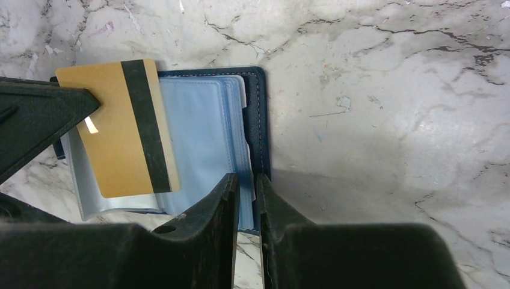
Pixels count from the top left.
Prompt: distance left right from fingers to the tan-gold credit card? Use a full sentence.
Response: Measured sideways from the fingers, the position of the tan-gold credit card is 7.5 centimetres to the left.

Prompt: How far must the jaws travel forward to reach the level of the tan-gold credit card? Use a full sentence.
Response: Ignoring sideways offset, the tan-gold credit card is ahead of the fingertips along the gripper's pointing direction by 2.7 centimetres.

